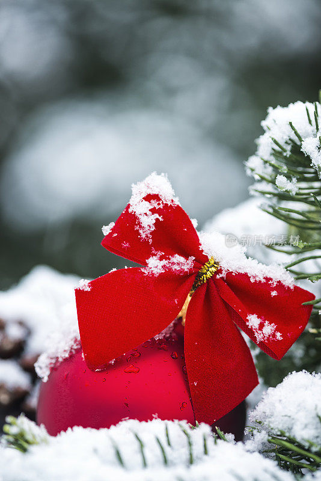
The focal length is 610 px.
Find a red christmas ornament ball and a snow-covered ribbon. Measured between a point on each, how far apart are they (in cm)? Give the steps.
Red christmas ornament ball: at (123, 391), depth ≈ 20.3 cm
Snow-covered ribbon: at (168, 291), depth ≈ 21.5 cm
Gap in the image plane ≈ 3.5 cm
Depth gap = 21.5 − 20.3 = 1.2 cm
Straight-line distance = √(gap in the image plane² + depth gap²) = √(3.5² + 1.2²) = 3.7 cm
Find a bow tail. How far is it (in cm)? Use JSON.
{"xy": [216, 356], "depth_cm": 21.2}
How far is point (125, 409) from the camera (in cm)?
20.2
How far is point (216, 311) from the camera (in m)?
0.215
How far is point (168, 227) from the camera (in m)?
0.218
